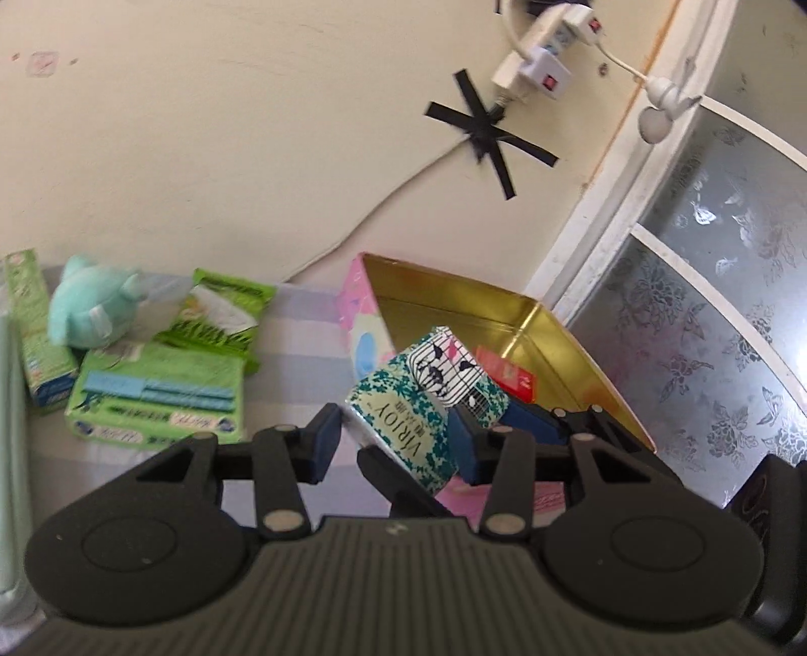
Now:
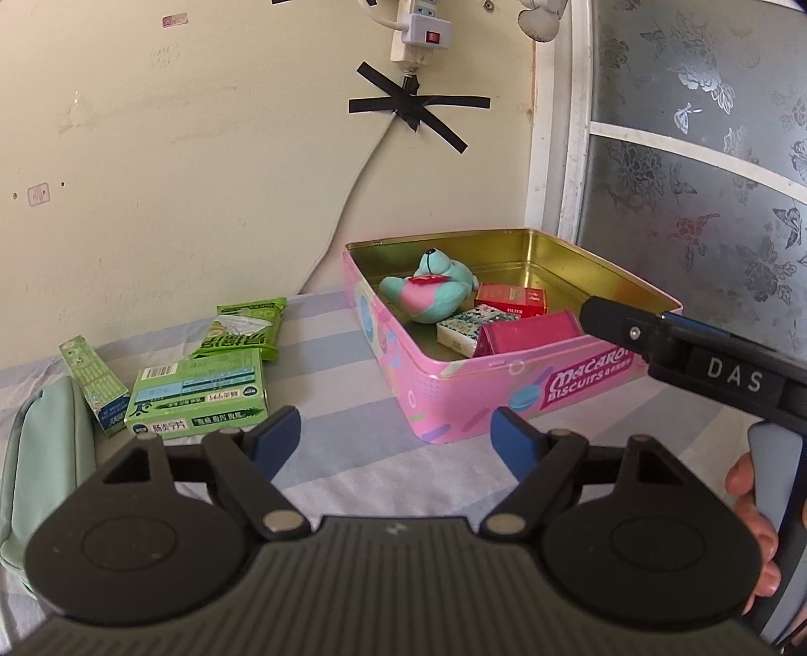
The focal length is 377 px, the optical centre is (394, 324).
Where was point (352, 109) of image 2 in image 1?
[429, 112]
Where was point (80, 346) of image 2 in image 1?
[30, 268]
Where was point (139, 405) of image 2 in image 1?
[88, 395]
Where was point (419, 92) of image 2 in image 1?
[499, 124]
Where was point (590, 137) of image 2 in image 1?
[629, 236]
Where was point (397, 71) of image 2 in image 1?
[490, 94]
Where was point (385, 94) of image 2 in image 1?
[468, 111]
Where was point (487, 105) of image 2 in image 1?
[552, 163]
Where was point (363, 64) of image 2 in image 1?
[463, 72]
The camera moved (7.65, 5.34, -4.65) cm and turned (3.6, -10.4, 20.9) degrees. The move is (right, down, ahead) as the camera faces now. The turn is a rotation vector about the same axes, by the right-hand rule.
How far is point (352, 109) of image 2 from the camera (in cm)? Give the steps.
Match in image 1: (429, 112)
Lens distortion: too large to triangulate
Depth ~ 42.5 cm
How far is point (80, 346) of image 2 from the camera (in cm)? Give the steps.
Match in image 1: (30, 268)
Lens distortion: too large to triangulate
Depth ~ 32.5 cm
